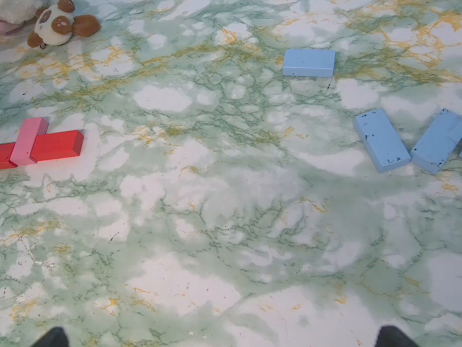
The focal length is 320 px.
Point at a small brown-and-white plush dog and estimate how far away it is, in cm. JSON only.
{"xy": [53, 29], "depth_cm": 48.5}
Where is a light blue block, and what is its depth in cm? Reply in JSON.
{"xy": [447, 129], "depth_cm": 31.3}
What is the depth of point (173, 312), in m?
0.30
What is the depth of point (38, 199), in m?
0.38
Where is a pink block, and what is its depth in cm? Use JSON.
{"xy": [34, 125], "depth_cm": 42.5}
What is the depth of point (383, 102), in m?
0.36
